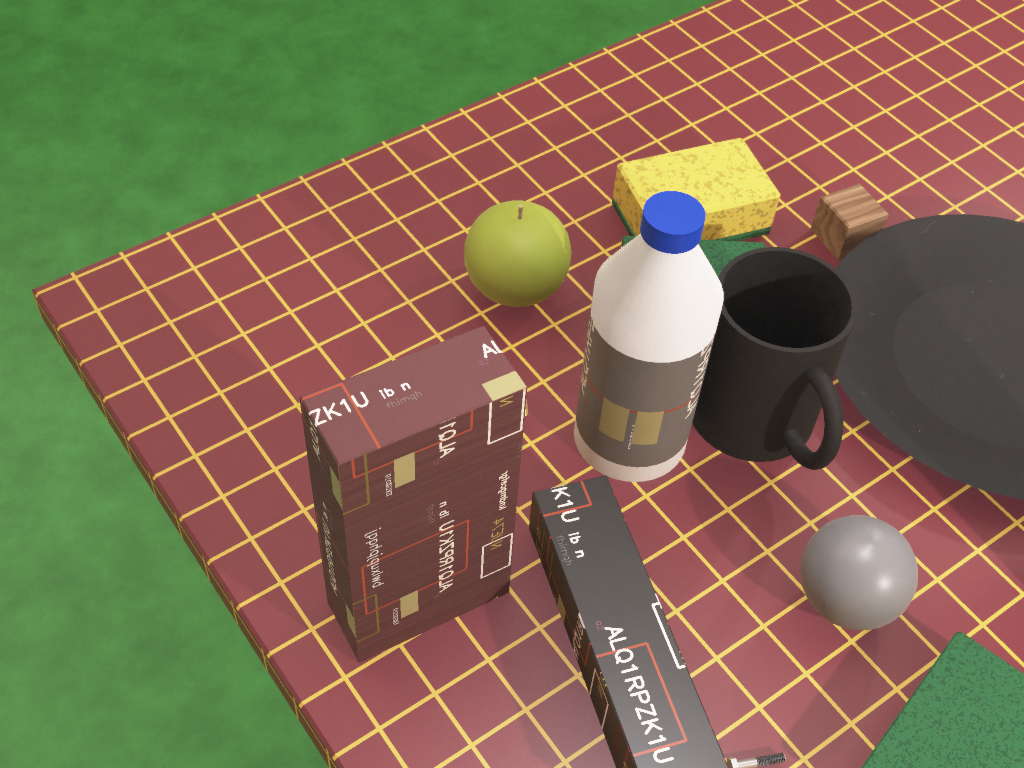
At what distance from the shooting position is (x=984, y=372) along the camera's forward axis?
800mm

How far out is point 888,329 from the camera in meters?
0.82

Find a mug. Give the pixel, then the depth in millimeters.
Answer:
(768, 380), 696 millimeters

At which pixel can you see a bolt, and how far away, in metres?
[756, 761], 0.635 metres

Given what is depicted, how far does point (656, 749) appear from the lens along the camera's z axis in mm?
603

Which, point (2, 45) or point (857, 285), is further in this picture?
point (2, 45)

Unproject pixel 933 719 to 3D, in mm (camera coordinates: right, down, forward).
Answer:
(206, 164, 631)

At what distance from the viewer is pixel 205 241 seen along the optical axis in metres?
0.84

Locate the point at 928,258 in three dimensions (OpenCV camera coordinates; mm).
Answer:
(274, -83, 849)

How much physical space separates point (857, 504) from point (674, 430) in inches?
4.73

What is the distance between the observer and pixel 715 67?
0.98 metres

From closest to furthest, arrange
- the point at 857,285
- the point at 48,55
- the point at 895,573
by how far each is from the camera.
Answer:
the point at 895,573 → the point at 857,285 → the point at 48,55

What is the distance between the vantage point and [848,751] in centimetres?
64.7

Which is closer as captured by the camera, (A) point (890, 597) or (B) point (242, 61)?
(A) point (890, 597)

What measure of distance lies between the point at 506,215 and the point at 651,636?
0.917 feet

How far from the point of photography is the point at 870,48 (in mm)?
1004

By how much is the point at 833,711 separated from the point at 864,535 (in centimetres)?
9.2

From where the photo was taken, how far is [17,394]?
1587mm

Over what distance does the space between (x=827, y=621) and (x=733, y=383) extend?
137 millimetres
